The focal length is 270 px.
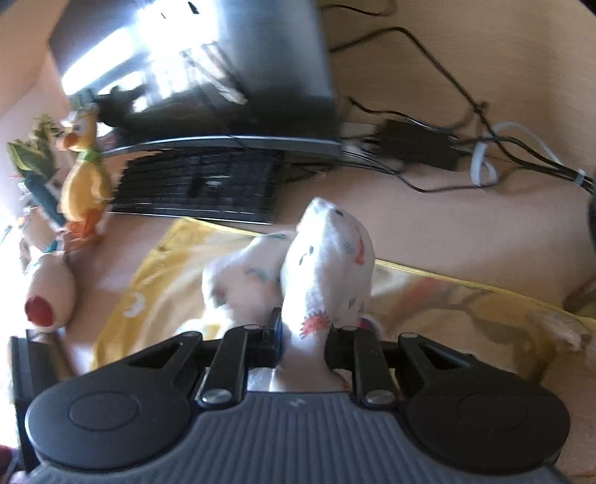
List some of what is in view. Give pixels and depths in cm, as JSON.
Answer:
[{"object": "black keyboard", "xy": [201, 182], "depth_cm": 39.9}, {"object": "monitor", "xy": [223, 63], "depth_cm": 25.2}, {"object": "yellow cloth", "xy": [155, 291], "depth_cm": 33.8}, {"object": "power brick", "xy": [417, 148], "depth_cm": 33.5}, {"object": "orange duck toy", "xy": [83, 175], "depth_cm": 42.9}]

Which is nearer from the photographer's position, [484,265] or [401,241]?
[484,265]

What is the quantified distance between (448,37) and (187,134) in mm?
389

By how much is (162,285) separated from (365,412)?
1.151 feet

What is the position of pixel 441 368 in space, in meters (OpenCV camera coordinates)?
(0.043, 0.036, 0.071)

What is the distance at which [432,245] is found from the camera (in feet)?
0.894

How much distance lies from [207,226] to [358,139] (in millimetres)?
249

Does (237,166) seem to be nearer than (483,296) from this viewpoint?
No

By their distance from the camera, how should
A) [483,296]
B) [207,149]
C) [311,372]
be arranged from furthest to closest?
[207,149] → [483,296] → [311,372]

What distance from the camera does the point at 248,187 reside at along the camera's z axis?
36.2 centimetres

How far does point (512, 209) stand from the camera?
0.863 ft

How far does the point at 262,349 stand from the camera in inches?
3.59

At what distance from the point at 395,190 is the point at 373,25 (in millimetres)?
224

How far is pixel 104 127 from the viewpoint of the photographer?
0.479 metres

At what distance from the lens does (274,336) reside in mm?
98

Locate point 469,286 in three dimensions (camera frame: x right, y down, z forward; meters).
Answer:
(0.161, 0.034, 0.228)

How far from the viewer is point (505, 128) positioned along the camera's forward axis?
24.2 cm

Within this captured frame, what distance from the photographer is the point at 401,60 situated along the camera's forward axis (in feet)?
0.929
